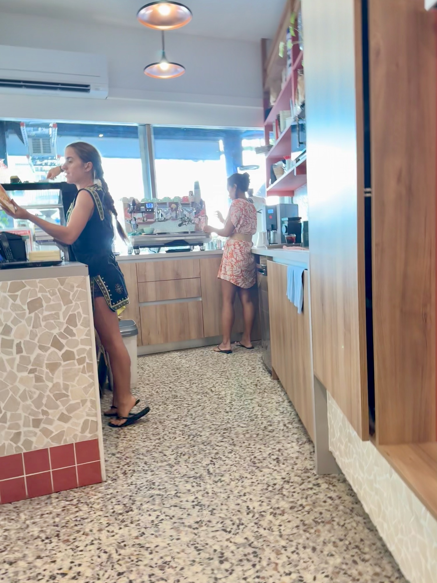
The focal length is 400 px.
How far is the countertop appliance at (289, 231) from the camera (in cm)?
256.1
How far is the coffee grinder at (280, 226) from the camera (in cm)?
293.8
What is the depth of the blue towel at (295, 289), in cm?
173.2
